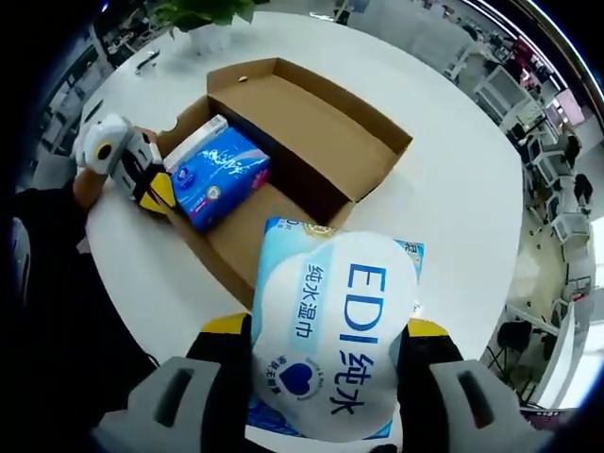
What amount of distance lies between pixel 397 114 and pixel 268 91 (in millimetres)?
253

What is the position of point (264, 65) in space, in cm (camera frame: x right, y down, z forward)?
(-7.5, -26.9, 23.5)

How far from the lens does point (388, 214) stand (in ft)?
0.899

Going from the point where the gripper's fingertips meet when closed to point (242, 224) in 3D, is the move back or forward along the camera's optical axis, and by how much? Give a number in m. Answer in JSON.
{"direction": "forward", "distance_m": 0.104}

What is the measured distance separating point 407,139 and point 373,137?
0.050m

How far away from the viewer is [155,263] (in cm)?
23.4

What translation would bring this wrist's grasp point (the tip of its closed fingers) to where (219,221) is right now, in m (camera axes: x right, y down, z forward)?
(-0.124, -0.067, 0.100)

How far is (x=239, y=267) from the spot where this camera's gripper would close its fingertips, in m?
0.133

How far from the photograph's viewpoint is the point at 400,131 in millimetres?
230

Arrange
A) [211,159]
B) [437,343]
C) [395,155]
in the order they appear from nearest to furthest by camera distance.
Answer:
1. [437,343]
2. [211,159]
3. [395,155]

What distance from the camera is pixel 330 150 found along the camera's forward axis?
0.228 meters

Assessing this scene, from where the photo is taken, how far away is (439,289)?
255 mm

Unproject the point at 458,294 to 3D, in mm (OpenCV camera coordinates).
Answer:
(247, 108, 255)

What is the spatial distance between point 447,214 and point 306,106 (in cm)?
28.8

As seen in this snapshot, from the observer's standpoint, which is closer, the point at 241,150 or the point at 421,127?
the point at 241,150

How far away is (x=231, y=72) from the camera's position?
20.7 centimetres

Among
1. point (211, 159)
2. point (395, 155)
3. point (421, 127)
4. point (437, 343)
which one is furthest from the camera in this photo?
point (421, 127)

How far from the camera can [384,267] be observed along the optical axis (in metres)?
0.084

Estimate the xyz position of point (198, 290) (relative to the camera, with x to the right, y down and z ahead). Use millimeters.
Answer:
(-153, 82, 232)

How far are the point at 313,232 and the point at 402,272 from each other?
0.045 metres

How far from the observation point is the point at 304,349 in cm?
7.4

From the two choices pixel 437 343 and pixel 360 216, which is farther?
pixel 360 216

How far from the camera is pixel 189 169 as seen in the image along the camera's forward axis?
7.48 inches

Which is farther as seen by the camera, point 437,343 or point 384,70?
point 384,70

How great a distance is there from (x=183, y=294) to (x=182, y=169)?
6.70 inches

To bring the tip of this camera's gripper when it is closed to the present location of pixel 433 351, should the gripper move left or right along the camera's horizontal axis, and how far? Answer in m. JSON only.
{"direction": "right", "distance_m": 0.041}

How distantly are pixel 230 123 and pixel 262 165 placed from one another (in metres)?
0.087
